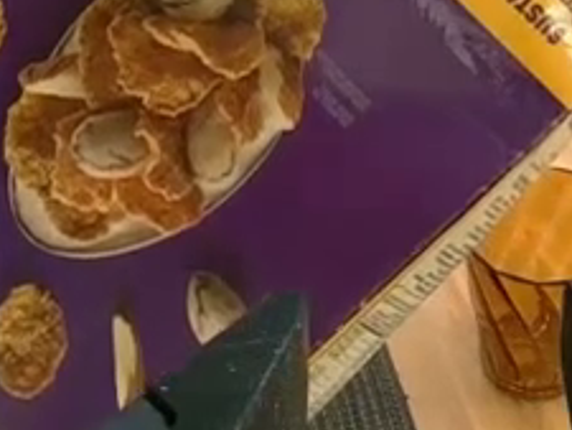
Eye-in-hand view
[request] At what distance from the camera does the surface at (524, 240) appear? Roughly is fine.
[reply] Roughly 47 centimeters
[request] What's the z-distance of the surface at (408, 138) from the camera? Roughly is fine.
[reply] Roughly 25 centimeters
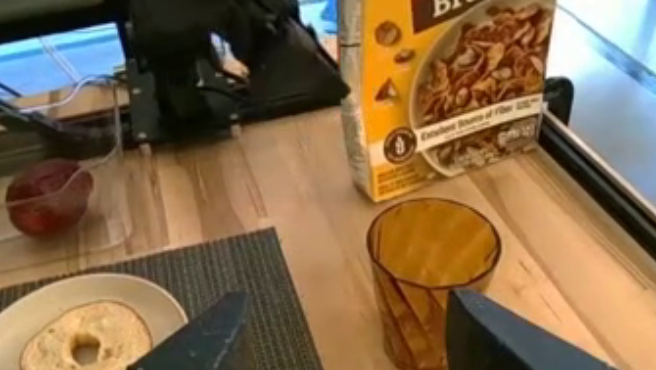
[request] At what distance from the camera does the surface at (273, 159) appear? Roughly is fine.
[reply] Roughly 72 centimeters
[request] What's the z-distance of the surface at (38, 235) from the camera? Roughly is fine.
[reply] Roughly 61 centimeters
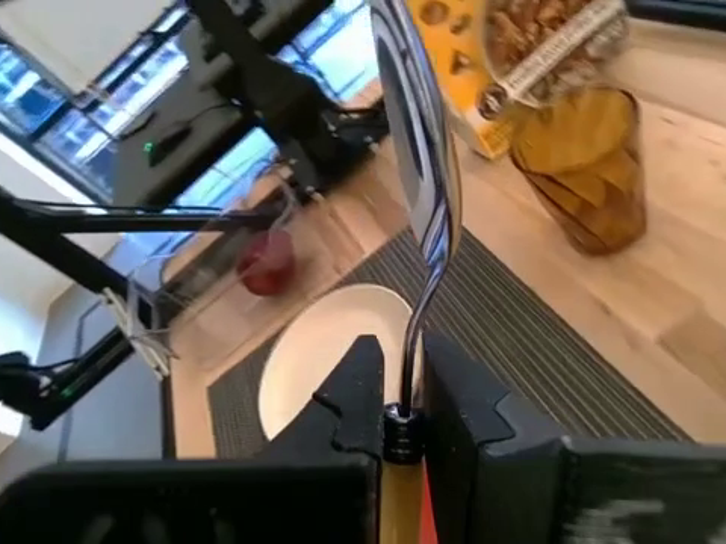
[request] At what distance from the camera does the surface at (511, 115) appear? Roughly is fine.
[reply] Roughly 54 centimeters
[request] What's the z-distance of the surface at (322, 133) from the camera? Roughly is fine.
[reply] Roughly 70 centimeters
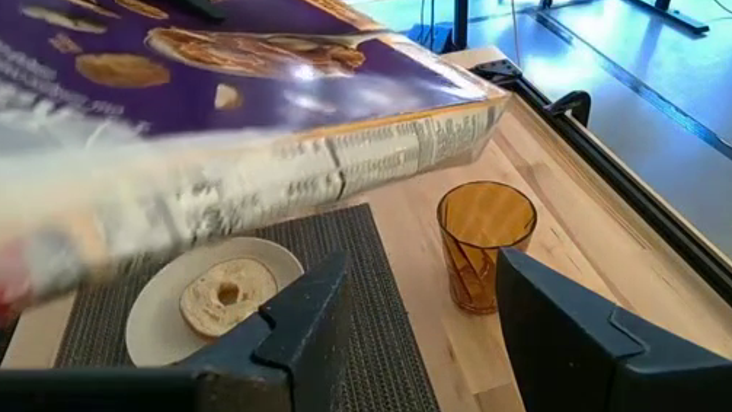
[request] At what distance from the camera does the surface at (542, 98) appear? Roughly is fine.
[reply] Roughly 75 centimeters
[request] What's the z-distance of the surface at (501, 398) from the camera? Roughly is fine.
[reply] Roughly 42 centimeters
